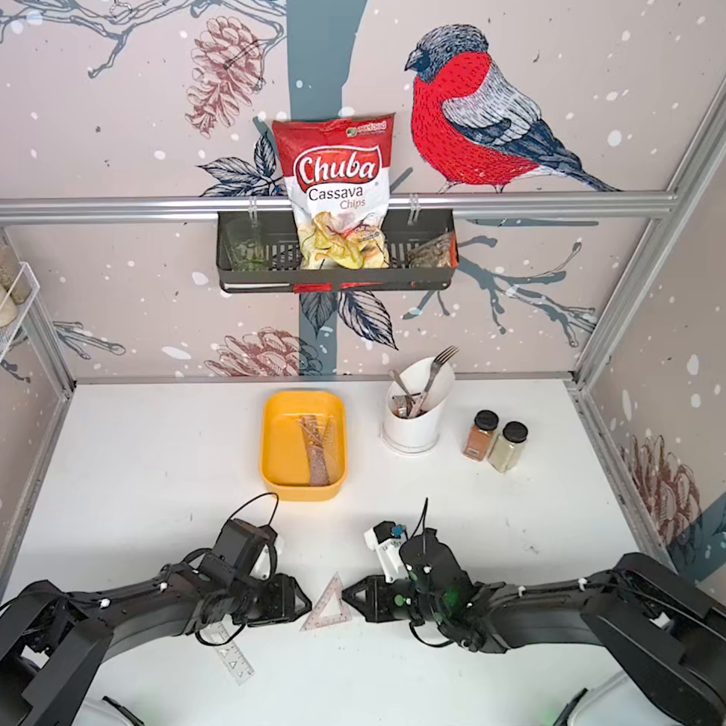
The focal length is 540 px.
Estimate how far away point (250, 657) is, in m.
0.842
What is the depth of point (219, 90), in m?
0.842
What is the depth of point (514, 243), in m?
1.053
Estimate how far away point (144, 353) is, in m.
1.226
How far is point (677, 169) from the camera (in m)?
0.914
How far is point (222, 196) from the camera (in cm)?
97.2
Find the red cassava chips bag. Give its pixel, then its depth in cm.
(337, 170), 81.7 cm
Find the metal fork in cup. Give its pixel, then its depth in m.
(440, 359), 1.019 m
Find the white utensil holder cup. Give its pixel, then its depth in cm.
(416, 399), 107.0 cm
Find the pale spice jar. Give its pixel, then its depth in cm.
(504, 455), 103.6 cm
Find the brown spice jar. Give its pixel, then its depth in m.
(482, 433), 1.033 m
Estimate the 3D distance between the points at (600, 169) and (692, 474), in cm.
54.8
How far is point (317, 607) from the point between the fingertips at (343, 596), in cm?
4.9
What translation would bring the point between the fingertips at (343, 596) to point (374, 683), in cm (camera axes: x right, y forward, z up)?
4.1, -6.2, -11.2
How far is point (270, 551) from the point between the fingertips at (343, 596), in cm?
21.6
